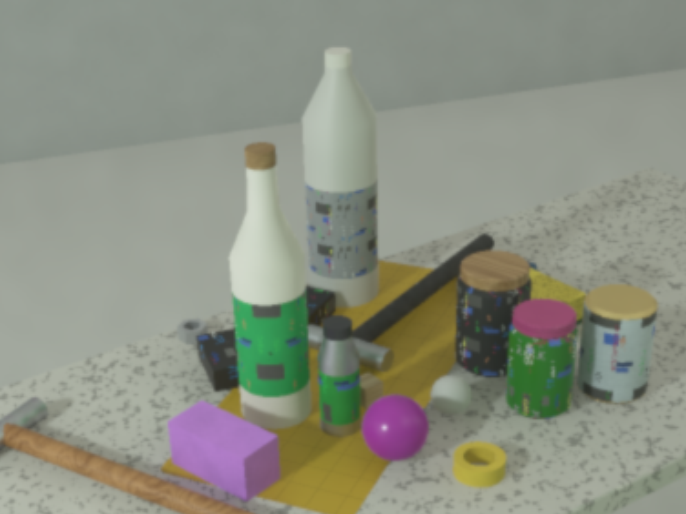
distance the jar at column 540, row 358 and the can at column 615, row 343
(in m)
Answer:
about 0.09 meters
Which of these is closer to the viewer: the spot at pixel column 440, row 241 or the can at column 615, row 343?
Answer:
the can at column 615, row 343
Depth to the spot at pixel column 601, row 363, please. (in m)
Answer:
about 1.25 meters
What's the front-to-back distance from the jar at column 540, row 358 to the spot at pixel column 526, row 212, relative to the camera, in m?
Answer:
about 0.51 meters
